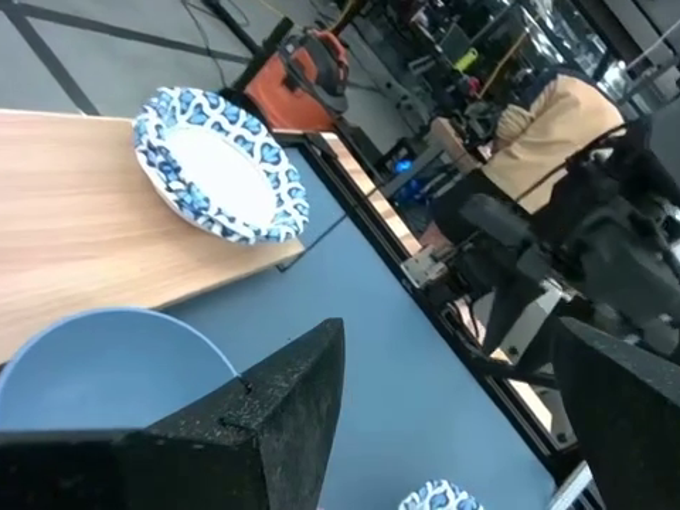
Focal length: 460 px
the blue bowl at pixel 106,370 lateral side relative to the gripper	left
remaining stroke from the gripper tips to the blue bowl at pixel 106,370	17.9 cm
